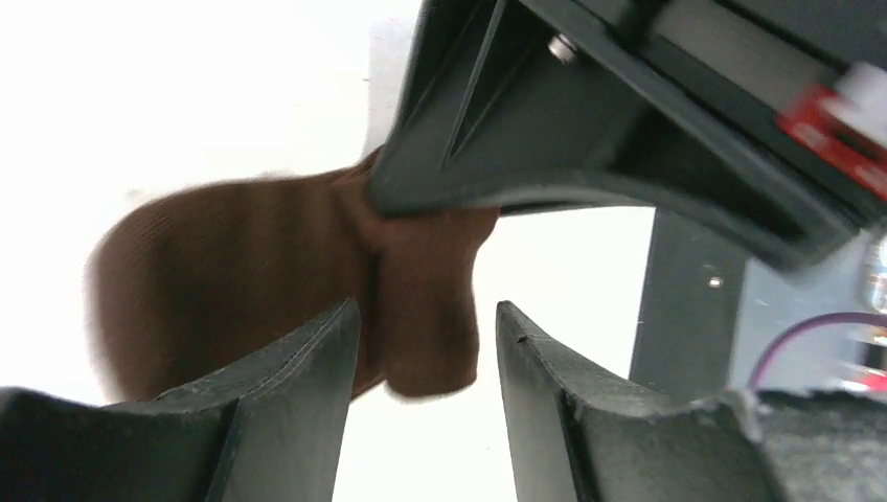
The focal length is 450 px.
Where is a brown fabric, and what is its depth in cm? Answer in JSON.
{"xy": [232, 258], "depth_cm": 14.2}
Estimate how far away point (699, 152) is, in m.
0.079
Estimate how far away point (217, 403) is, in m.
0.067
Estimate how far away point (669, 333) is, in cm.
30.2
